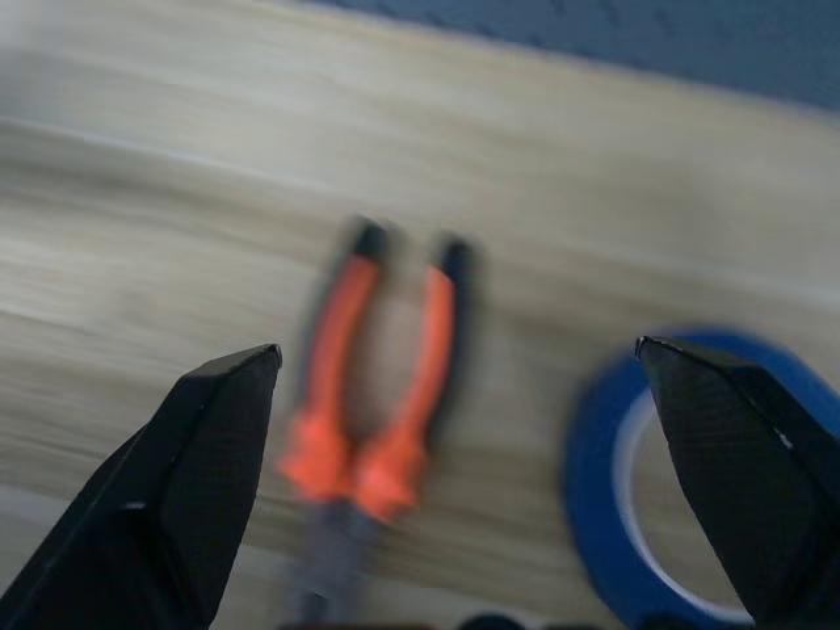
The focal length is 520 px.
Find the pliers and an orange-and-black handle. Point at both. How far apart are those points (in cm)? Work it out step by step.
Pliers: at (355, 488), depth ≈ 16.0 cm
Orange-and-black handle: at (316, 465), depth ≈ 15.7 cm
Offset in the image plane ≈ 1.4 cm
Depth offset = 16.0 - 15.7 = 0.3 cm
Distance = sqrt(offset in the image plane^2 + depth offset^2) = sqrt(1.4^2 + 0.3^2) = 1.4 cm
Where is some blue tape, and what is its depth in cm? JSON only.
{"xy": [591, 499], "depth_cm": 17.0}
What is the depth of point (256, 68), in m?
0.22
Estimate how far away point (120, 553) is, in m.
0.06
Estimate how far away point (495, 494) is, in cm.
17.1
